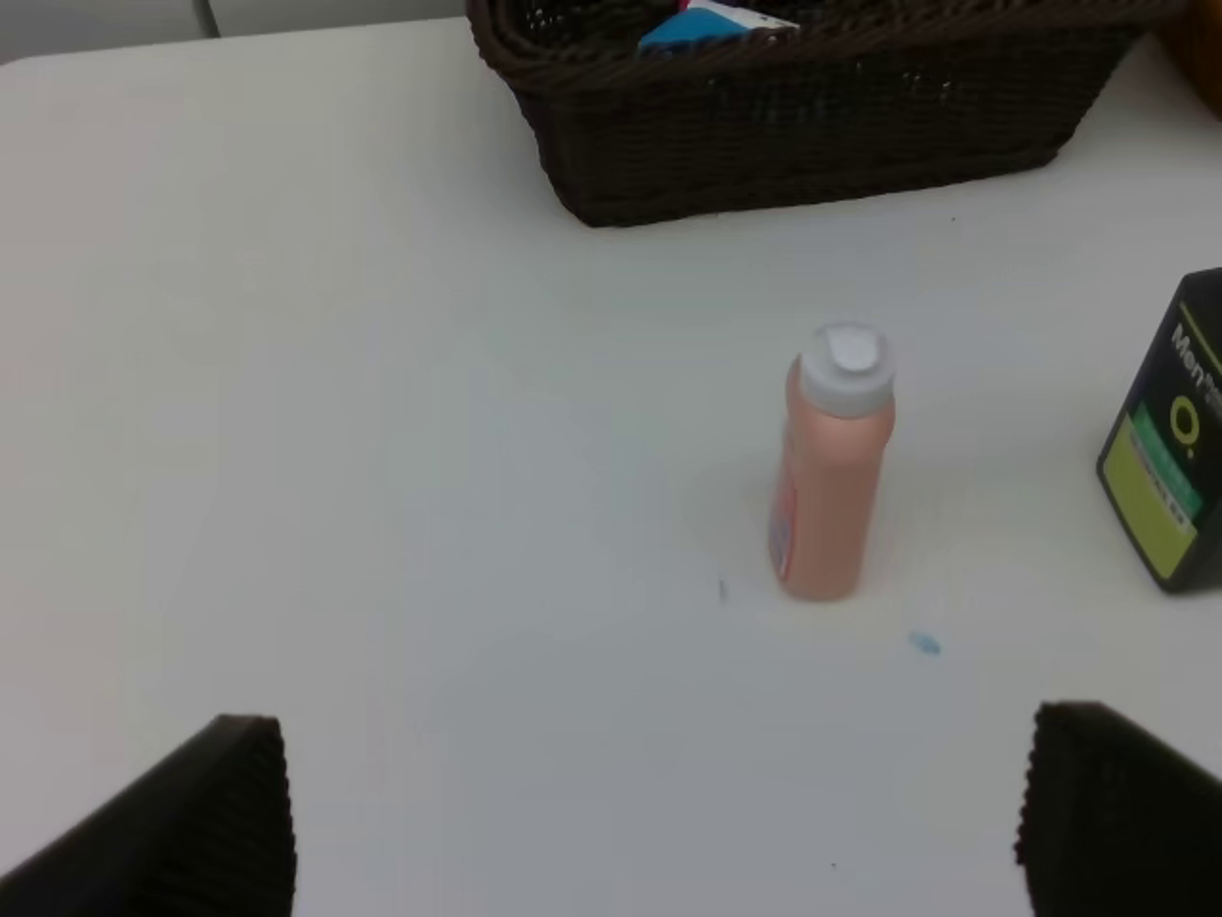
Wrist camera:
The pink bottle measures 31 mm across.
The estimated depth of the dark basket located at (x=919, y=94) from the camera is 498 mm.
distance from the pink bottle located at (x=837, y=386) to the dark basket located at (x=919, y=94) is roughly 216 mm
